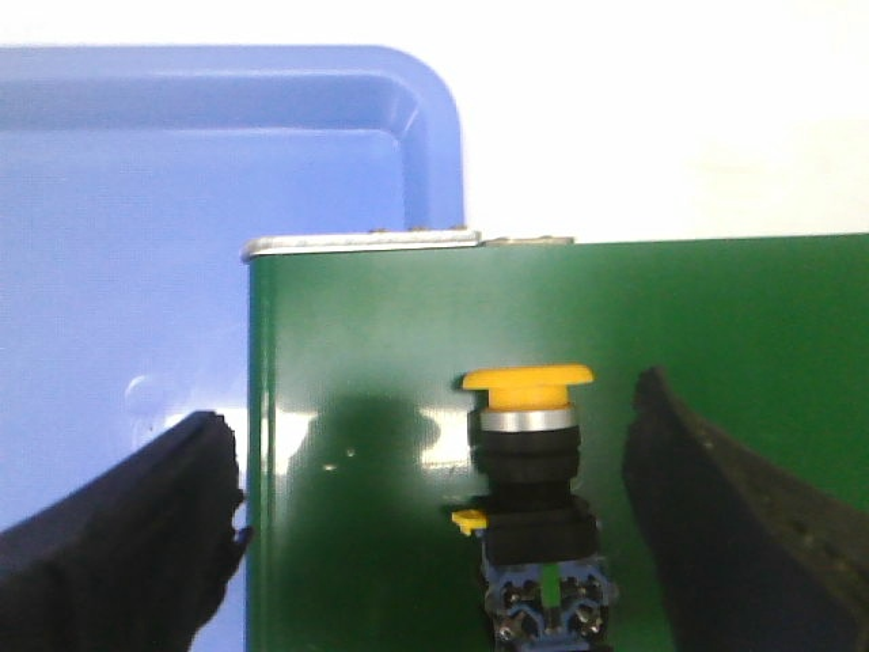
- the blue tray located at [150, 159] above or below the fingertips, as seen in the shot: Above.
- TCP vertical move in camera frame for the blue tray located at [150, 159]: Up.
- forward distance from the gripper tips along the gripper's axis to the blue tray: 18.8 cm.
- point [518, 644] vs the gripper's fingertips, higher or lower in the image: Lower.
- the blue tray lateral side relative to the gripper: Left.
